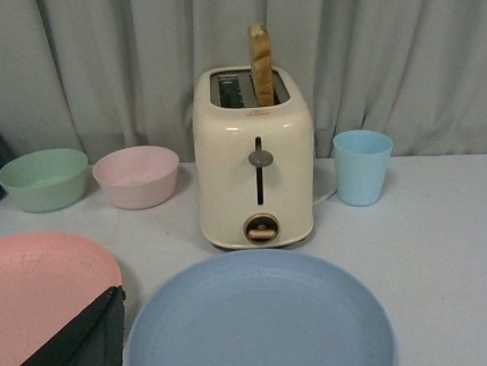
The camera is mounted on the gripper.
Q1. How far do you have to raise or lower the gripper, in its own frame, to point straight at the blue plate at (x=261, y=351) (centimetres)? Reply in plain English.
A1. To bring the jaws onto the blue plate at (x=261, y=351) vertically in the wrist view, the gripper should travel 25.4 cm down.

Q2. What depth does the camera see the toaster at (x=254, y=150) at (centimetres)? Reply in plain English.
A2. Along the camera's viewing axis, the toaster at (x=254, y=150) is 45.7 cm out.

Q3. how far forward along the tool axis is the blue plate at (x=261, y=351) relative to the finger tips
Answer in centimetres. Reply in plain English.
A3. Along the tool axis, the blue plate at (x=261, y=351) sits beyond the tool tip by 19.5 cm.

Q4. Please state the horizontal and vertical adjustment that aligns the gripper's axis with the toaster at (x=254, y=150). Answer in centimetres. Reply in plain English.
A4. The alignment correction needed for the toaster at (x=254, y=150) in the tool frame is 0.8 cm left and 12.7 cm down.

